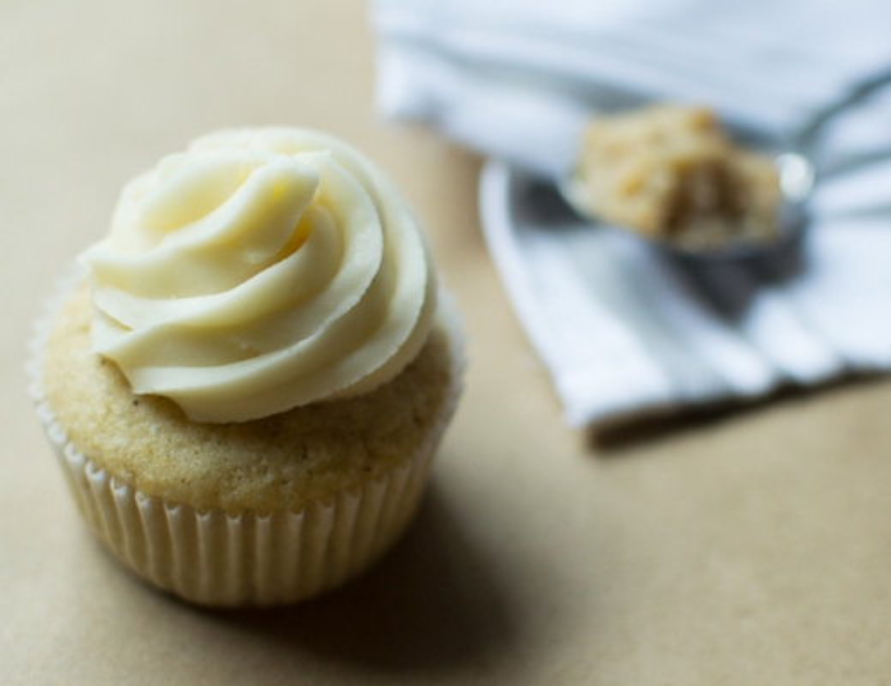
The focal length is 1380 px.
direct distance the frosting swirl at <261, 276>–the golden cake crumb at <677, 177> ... 11.9 centimetres.
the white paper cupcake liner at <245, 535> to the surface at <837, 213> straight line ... 16.7 centimetres.
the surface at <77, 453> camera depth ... 21.4 centimetres.
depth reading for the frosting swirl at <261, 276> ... 20.4 centimetres.
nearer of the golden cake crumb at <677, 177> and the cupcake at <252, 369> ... The cupcake.
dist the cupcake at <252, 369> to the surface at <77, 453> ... 3.3 centimetres.
